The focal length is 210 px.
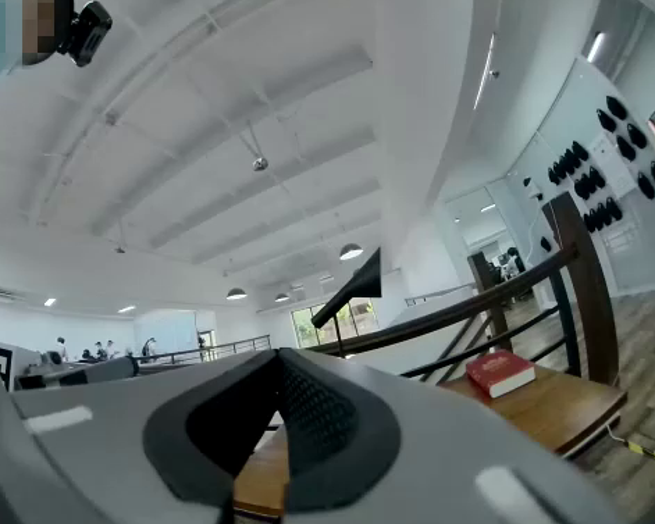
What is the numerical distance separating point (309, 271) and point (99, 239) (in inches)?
269.40

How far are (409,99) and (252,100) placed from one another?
2.01 m

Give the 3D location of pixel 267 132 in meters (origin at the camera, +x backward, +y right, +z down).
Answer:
(-2.912, -0.884, -2.082)

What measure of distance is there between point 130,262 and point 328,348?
5849 mm

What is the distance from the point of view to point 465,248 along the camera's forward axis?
360.4 centimetres

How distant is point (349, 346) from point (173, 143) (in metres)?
3.46

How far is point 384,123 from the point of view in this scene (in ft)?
10.03

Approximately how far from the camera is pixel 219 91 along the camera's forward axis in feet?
6.35

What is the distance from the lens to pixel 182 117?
6.589 feet

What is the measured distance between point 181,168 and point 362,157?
3542mm

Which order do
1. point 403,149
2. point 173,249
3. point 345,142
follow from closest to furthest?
1. point 403,149
2. point 345,142
3. point 173,249

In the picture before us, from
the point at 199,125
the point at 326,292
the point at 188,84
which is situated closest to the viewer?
the point at 188,84

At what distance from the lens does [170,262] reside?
5039mm

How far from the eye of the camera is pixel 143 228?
12.338ft

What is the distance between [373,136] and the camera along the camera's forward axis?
3.70m

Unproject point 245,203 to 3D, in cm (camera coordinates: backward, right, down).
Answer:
(-434.8, -181.5, -132.1)

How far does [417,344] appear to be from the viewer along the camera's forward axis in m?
2.46

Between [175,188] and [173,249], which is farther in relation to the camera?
[173,249]

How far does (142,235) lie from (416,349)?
6080 millimetres

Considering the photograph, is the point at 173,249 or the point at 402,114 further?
the point at 173,249

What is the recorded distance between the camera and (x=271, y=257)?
6.58 metres

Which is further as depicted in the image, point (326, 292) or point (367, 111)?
point (326, 292)

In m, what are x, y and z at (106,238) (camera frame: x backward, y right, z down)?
(-3.176, -5.041, -0.470)
